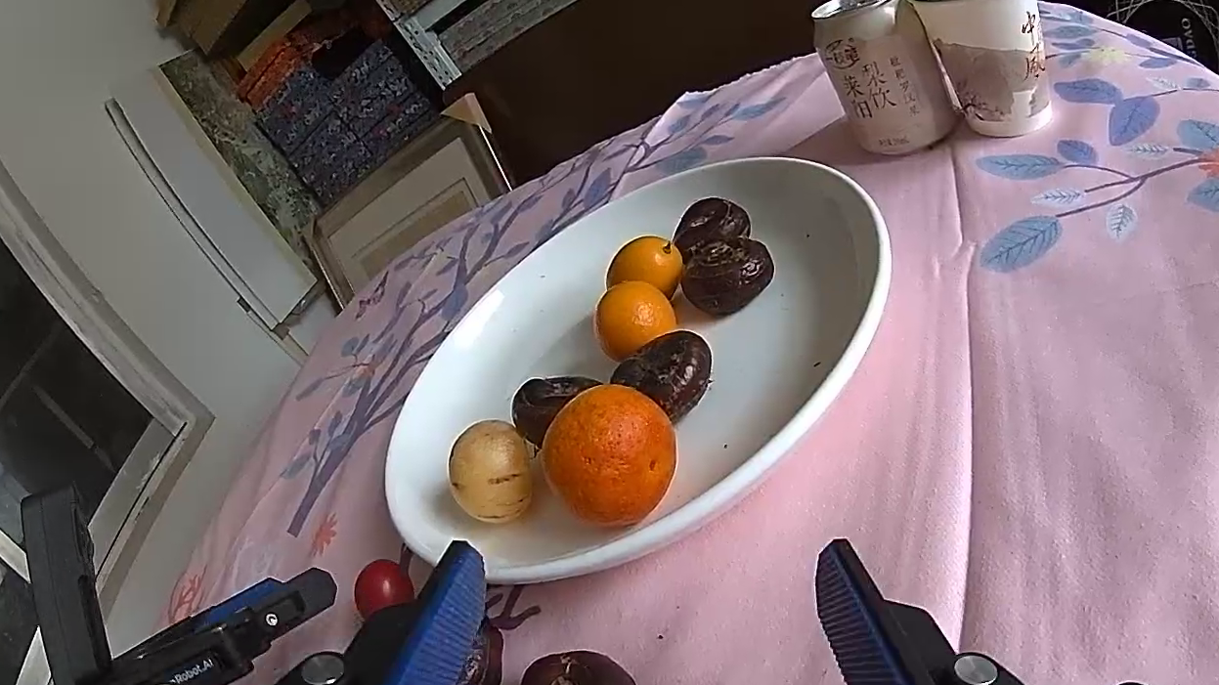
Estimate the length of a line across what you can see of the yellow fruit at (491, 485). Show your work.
Actual size ≈ 4.1 cm
Edge pixels: (491, 420), (491, 523)
Size in the image = 523 - 420 = 103 px
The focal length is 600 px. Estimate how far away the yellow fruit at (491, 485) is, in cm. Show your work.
Depth = focal length × actual size / size in the image = 600 × 4.1 / 103 = 23.9 cm
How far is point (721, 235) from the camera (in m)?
0.289
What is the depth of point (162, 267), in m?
1.079
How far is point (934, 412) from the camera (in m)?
0.185
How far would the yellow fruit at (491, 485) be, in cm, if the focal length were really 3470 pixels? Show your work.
Depth = focal length × actual size / size in the image = 3470 × 4.1 / 103 = 138.1 cm
